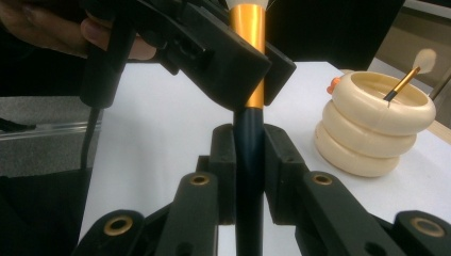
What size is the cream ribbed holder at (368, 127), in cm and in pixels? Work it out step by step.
Actual size ≈ 12.8 cm
Edge pixels: (348, 171), (397, 79)
Size in the image = √((397 − 348)² + (171 − 79)²) = 104 px
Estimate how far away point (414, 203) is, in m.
0.26
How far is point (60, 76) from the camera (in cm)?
123.8
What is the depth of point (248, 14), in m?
0.10
